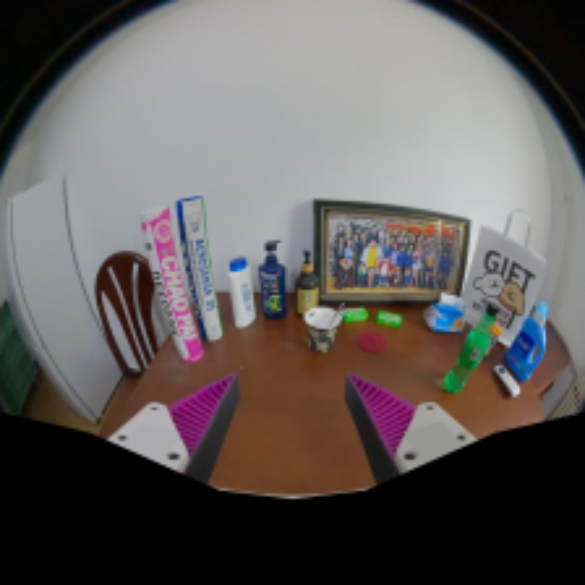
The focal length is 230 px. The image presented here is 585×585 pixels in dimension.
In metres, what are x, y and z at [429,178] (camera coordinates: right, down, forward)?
(0.492, -0.406, 0.637)

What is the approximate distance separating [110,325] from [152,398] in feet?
1.970

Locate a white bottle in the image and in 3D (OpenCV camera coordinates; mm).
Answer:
(241, 291), at (-145, -1, 634)

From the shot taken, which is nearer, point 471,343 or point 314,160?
point 471,343

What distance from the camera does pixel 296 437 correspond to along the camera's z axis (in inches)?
14.88

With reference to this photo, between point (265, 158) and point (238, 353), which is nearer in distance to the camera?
point (238, 353)

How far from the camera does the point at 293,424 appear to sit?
15.97 inches

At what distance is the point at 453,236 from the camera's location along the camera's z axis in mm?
689

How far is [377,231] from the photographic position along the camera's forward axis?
2.312ft

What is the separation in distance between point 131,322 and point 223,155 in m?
0.737

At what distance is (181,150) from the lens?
2.038 feet

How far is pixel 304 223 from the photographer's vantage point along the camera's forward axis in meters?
0.751

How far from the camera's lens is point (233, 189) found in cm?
70.1

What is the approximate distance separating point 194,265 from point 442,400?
68.1 centimetres

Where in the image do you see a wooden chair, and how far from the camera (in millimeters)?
[126, 309], 739 millimeters

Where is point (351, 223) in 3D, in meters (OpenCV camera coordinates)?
(0.189, -0.222, 0.703)

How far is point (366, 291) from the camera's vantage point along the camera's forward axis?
2.522 ft

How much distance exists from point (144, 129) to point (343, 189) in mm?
812

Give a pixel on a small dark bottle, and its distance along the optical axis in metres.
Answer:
(304, 278), 0.676 metres

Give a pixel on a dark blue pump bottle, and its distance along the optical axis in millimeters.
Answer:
[272,280], 653 millimeters

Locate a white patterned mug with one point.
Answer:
(322,327)

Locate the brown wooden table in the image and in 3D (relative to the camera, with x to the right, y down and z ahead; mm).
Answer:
(288, 393), at (-10, 227, 478)
